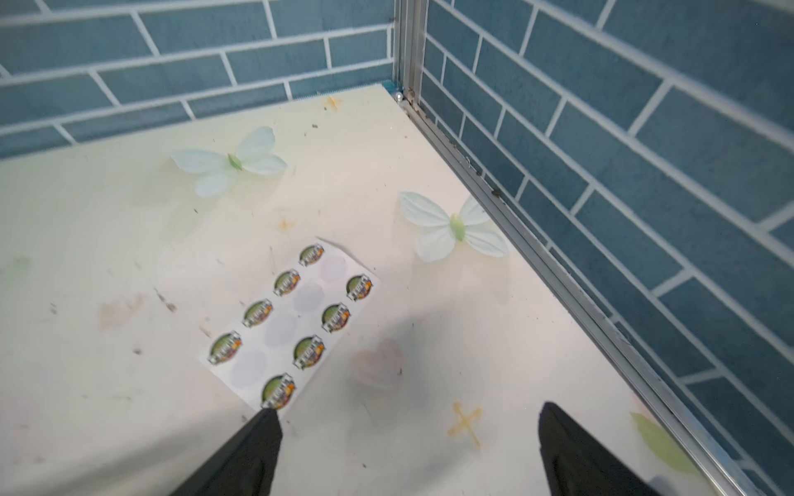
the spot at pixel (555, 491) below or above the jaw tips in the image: Below.
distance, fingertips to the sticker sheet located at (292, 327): 141 mm.
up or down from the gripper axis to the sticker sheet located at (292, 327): Down.
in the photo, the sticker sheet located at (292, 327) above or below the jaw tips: Above.
